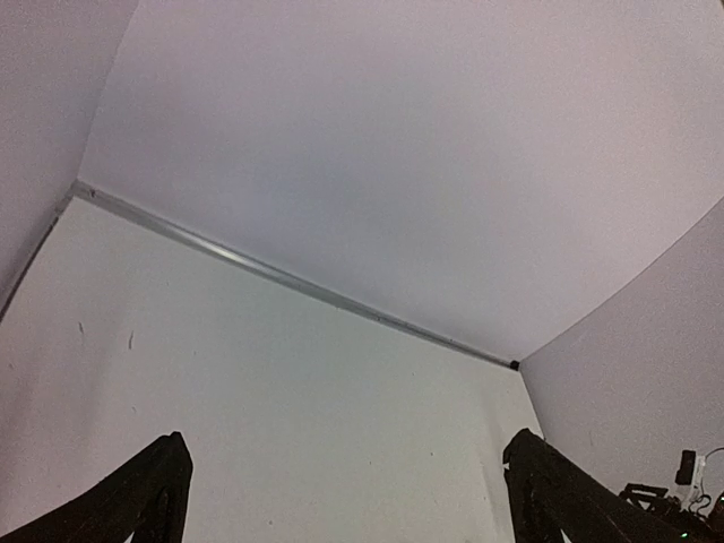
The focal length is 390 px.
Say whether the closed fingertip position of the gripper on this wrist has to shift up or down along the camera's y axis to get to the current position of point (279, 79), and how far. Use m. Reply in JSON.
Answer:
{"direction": "up", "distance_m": 0.289}

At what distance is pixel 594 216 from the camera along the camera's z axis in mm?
661

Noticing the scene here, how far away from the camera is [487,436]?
0.720m

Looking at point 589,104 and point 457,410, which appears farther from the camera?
point 457,410

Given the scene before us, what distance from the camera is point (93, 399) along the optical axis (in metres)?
0.334

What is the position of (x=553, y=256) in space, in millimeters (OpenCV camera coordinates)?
(415, -17, 721)

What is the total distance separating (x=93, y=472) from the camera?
28.4 centimetres

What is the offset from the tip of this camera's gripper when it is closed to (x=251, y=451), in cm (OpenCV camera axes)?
(-12.1, 17.4, 32.2)

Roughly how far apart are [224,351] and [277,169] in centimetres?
26.7

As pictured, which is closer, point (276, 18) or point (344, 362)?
point (276, 18)

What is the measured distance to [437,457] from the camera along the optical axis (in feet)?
1.952

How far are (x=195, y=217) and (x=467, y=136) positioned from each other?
43.7 centimetres

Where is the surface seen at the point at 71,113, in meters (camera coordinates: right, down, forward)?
(-0.321, -0.172, 0.337)

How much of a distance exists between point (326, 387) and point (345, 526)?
0.698 feet

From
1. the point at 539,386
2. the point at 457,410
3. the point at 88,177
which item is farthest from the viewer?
the point at 539,386

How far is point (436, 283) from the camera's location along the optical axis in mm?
731

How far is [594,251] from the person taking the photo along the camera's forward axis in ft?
2.391

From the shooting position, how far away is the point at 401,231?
2.093ft

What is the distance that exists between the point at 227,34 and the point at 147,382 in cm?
43.0

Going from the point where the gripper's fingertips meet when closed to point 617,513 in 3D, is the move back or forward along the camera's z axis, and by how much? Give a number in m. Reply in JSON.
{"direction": "back", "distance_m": 0.042}

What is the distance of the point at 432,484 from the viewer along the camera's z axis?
543 mm

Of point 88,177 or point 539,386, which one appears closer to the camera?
point 88,177

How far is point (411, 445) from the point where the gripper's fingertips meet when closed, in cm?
55.6

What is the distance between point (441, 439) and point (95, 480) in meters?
0.554

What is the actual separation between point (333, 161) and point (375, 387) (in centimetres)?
37.2

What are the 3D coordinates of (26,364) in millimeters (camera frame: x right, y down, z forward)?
(-349, 108, 301)

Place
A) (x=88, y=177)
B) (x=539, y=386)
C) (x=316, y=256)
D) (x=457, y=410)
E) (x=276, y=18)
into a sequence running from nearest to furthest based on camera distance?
(x=276, y=18) < (x=88, y=177) < (x=316, y=256) < (x=457, y=410) < (x=539, y=386)
